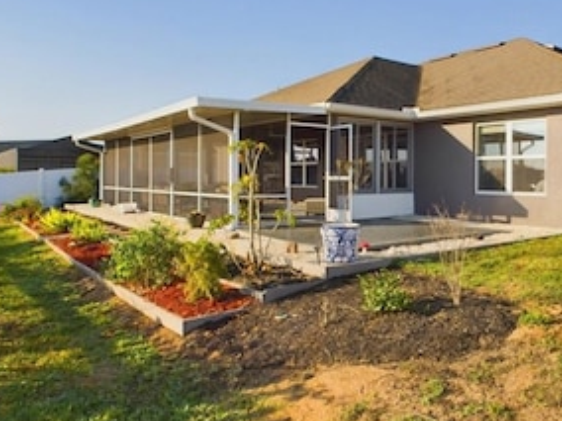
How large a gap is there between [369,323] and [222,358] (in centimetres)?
138

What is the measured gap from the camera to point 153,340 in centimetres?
620

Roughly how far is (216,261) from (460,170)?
791 cm

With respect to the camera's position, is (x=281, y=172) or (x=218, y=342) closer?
(x=218, y=342)

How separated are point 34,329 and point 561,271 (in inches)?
239

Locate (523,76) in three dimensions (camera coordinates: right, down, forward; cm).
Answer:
(536, -301, 1230)

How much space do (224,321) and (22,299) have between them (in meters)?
3.50

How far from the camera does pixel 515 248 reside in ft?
28.5

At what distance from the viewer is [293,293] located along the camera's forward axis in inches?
274

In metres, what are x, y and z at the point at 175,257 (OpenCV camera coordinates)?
(-1.26, 0.63, 7.80)

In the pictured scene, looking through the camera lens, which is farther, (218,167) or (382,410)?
(218,167)

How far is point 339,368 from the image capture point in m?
4.71

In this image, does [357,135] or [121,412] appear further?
[357,135]

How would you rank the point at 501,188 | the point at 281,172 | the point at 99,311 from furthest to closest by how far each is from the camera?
the point at 281,172 → the point at 501,188 → the point at 99,311

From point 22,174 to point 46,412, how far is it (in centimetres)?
2556

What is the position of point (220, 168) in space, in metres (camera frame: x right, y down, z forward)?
(-1.22, -0.89, 13.80)

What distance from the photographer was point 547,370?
3992 millimetres

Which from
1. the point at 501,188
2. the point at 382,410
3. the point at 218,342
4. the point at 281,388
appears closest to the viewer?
the point at 382,410

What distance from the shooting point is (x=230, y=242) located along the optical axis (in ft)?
33.4

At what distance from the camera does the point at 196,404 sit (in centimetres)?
455

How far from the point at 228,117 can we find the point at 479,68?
632 cm

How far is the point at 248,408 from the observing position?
4365 mm

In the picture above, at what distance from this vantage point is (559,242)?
907 cm
